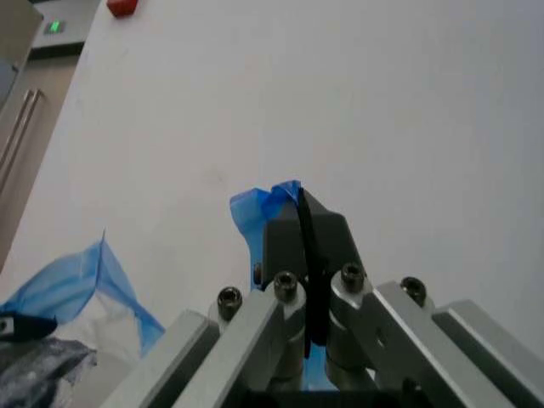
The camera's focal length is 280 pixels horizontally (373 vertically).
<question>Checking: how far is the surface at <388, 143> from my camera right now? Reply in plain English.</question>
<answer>Around 54.9 centimetres.</answer>
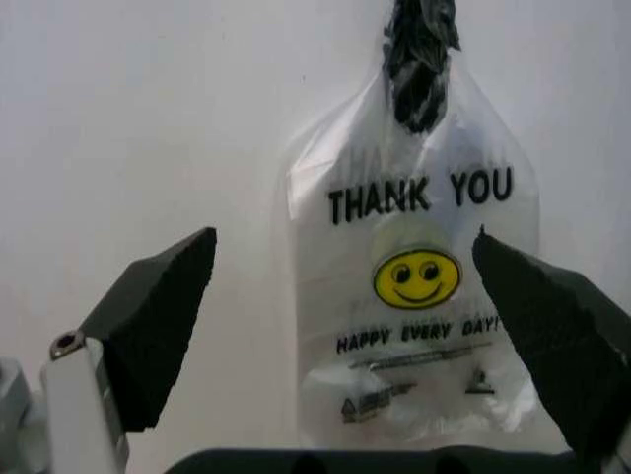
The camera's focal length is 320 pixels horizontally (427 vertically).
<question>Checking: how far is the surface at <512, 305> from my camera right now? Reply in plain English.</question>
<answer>Around 10.0 centimetres.</answer>
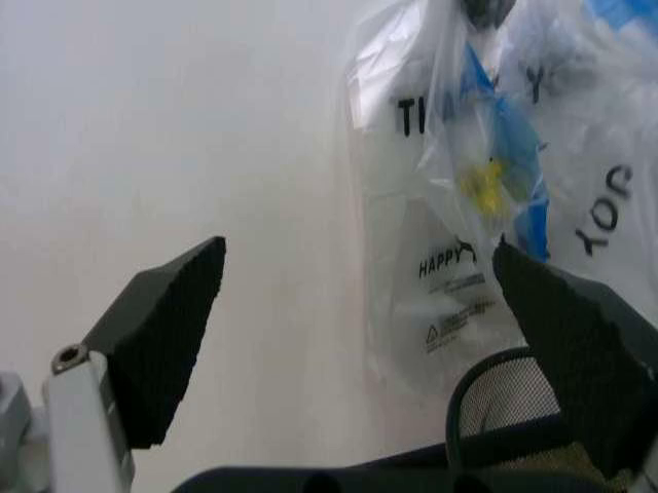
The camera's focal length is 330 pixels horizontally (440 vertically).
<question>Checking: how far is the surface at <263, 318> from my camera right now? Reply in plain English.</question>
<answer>Around 42.6 centimetres.</answer>
